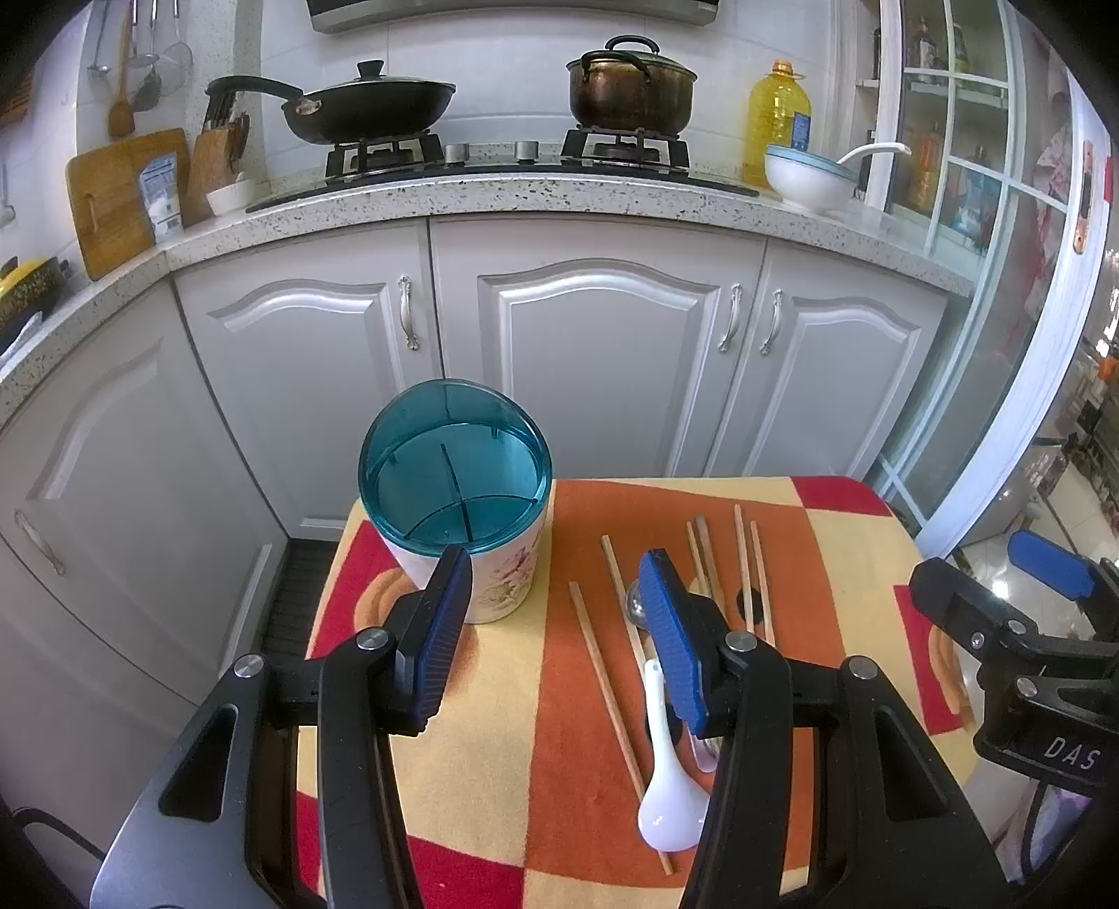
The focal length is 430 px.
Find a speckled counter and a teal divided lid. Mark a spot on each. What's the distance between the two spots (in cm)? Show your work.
Speckled counter: at (490, 193), depth ≈ 41.5 cm
Teal divided lid: at (455, 469), depth ≈ 31.0 cm
Gap across the image ≈ 30.4 cm
Depth gap = 41.5 - 31.0 = 10.5 cm
Distance = √(gap across the image² + depth gap²) = √(30.4² + 10.5²) = 32.2 cm
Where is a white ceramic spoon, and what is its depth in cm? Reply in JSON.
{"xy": [668, 791], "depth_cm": 20.5}
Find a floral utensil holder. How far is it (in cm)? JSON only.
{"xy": [508, 574], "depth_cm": 25.8}
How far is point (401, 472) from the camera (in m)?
0.280
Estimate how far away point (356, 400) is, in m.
0.623
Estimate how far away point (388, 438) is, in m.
0.273
